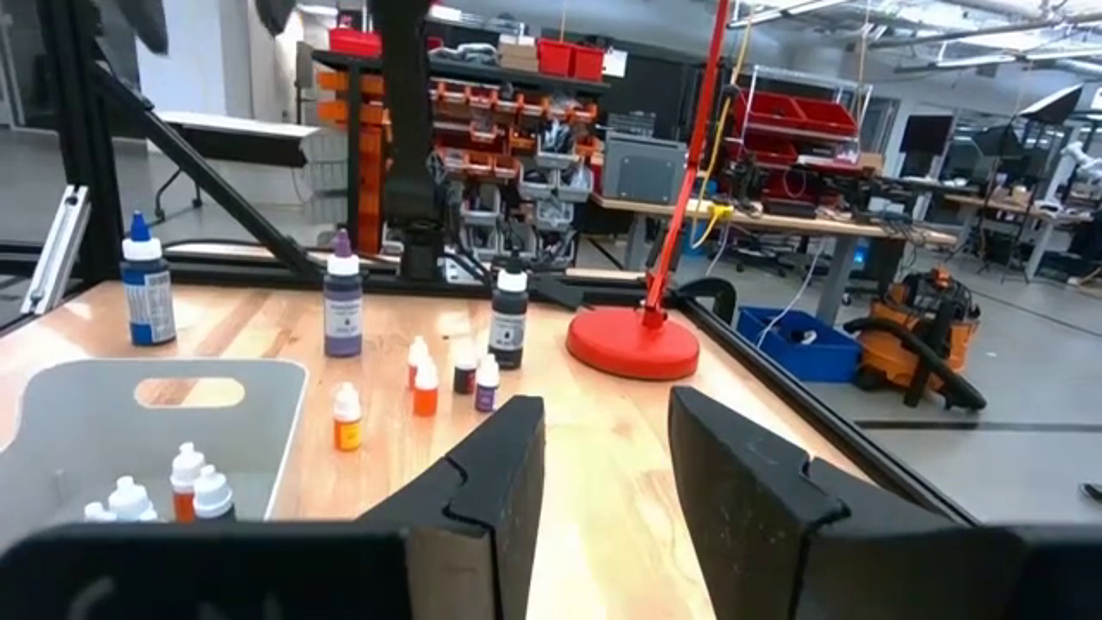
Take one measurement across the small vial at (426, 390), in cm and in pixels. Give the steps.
Physical size: about 4.5 cm
Edge pixels: (426, 359), (426, 415)
Size in pixels = 415 - 359 = 56 px
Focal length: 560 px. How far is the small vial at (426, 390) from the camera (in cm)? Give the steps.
Distance from the camera = focal length * physical size / size in pixels = 560 * 4.5 / 56 = 45.0 cm
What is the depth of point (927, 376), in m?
2.66
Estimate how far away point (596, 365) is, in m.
0.57
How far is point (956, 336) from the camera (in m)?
2.65
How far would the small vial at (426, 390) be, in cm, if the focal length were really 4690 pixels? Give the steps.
Distance from the camera = focal length * physical size / size in pixels = 4690 * 4.5 / 56 = 376.9 cm
